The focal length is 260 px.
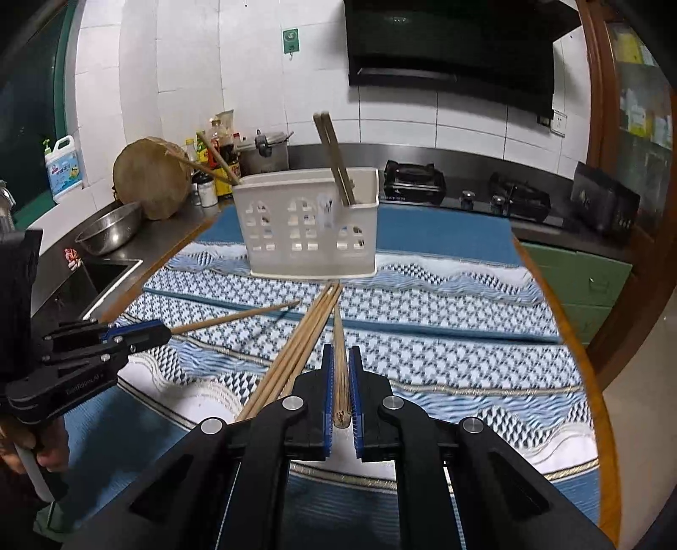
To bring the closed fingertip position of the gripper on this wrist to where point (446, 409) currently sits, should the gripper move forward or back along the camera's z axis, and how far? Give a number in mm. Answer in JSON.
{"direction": "forward", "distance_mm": 78}

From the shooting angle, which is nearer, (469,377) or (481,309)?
(469,377)

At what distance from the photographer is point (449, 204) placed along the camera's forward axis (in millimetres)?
721

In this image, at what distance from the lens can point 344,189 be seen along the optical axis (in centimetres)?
28.6

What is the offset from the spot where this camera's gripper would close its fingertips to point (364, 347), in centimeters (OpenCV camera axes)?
(2.8, 2.8, 14.5)

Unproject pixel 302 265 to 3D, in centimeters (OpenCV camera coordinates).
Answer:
(-4.9, -3.2, 36.5)

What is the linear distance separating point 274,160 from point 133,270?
2.264 feet

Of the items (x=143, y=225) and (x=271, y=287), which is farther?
(x=143, y=225)

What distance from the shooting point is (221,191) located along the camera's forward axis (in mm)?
802

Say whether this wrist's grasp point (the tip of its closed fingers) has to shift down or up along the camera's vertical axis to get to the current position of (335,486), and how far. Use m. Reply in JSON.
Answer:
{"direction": "down", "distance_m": 0.120}

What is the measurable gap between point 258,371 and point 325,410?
7.87 inches

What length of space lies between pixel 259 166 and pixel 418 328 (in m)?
0.91

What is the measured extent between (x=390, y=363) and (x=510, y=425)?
14.2 cm

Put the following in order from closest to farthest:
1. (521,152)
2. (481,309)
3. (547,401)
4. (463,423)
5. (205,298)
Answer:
(463,423), (547,401), (481,309), (205,298), (521,152)

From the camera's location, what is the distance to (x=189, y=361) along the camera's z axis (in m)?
0.26

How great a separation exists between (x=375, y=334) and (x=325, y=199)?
0.17m

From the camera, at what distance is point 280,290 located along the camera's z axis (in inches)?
14.15

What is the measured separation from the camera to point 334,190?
29.4cm

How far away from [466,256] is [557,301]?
0.590 feet

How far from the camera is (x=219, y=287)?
36.8 centimetres

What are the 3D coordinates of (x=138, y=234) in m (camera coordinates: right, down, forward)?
(-0.659, -0.178, 0.665)

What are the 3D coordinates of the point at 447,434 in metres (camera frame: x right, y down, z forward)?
(0.034, 0.045, 0.065)

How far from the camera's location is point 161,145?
0.57m

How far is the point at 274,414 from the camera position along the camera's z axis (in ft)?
0.24

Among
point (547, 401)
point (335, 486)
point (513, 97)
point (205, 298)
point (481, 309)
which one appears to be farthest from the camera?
point (513, 97)

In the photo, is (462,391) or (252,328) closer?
(462,391)

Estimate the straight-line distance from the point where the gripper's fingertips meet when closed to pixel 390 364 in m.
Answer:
0.14
